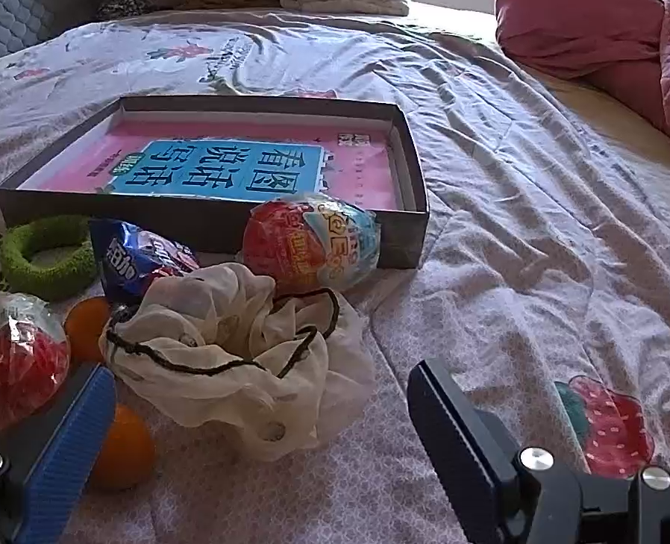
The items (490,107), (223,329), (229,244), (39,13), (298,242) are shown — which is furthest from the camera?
(39,13)

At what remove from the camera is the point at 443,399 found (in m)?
0.10

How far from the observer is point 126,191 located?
0.32 metres

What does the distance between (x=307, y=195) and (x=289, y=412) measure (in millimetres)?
125

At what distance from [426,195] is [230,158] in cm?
18.1

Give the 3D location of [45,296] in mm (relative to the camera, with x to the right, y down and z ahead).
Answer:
(-156, 16, 214)

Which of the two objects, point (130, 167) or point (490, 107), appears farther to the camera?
point (490, 107)

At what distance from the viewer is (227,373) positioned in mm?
136

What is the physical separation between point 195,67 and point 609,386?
25.01 inches

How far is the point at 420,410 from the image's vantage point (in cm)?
11.1

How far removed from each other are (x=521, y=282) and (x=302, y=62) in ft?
1.69

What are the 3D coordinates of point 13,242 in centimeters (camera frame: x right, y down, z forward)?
(-19.4, -1.6, 22.8)

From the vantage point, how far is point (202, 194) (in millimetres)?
322

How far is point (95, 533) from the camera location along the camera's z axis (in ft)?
0.43

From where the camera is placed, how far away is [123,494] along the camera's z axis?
150mm

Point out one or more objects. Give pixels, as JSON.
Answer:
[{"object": "cream drawstring pouch", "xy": [240, 358]}]

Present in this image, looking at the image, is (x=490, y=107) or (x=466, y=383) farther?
(x=490, y=107)

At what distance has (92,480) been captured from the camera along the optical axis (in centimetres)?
14.3
